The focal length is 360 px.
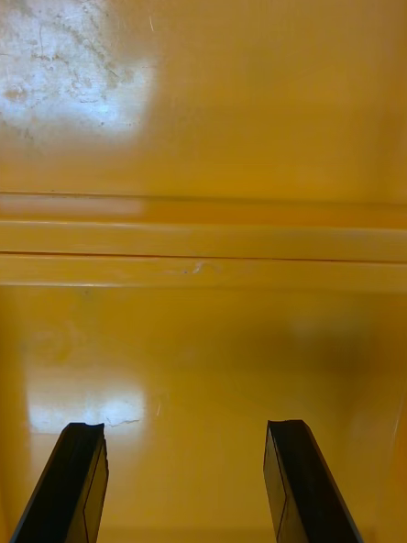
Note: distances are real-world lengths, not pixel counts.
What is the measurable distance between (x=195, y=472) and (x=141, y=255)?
20.2cm

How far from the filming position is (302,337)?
248mm

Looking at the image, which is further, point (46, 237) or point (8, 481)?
point (8, 481)

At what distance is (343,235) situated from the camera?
6.38 inches

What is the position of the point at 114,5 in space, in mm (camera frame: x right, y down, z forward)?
(-47, -141, 185)

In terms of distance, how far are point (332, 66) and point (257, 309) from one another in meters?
0.150

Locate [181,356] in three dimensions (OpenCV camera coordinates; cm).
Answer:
(-1.5, 5.8, 24.9)

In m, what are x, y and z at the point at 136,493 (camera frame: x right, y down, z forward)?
(-0.053, 0.174, 0.282)

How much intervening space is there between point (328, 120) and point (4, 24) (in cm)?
18.6

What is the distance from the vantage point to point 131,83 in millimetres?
197

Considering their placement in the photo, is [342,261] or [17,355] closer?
[342,261]

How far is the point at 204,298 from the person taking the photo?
0.777ft

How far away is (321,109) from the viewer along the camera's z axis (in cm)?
20.6

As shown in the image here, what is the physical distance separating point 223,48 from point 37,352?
223 mm

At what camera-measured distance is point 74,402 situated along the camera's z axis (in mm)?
256

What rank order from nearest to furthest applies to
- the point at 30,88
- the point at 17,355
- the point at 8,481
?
the point at 30,88
the point at 17,355
the point at 8,481

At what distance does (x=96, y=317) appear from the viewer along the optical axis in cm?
23.7

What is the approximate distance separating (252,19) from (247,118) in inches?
1.98

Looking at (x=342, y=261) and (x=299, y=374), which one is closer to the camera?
(x=342, y=261)

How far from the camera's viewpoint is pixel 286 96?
0.203 m

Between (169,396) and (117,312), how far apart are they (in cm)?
7.3

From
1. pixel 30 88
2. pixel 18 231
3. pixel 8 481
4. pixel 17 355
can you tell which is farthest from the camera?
pixel 8 481

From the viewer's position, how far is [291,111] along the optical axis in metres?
0.206
